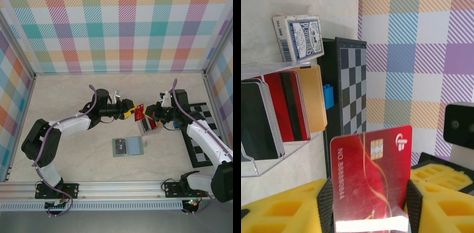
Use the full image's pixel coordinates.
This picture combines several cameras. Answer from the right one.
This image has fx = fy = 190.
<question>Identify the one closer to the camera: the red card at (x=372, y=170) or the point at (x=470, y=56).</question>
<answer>The closer one is the red card at (x=372, y=170).</answer>
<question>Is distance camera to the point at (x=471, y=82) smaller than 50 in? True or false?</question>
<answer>true</answer>
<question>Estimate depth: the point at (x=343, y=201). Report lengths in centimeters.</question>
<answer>It's about 9.3 cm away.</answer>
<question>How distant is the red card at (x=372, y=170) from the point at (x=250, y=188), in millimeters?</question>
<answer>My estimate is 221 mm.</answer>
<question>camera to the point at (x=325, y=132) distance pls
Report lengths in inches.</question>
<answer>I'd say 16.3 in.</answer>
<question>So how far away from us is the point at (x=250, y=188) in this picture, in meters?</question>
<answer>The point at (x=250, y=188) sits about 0.252 m away.</answer>
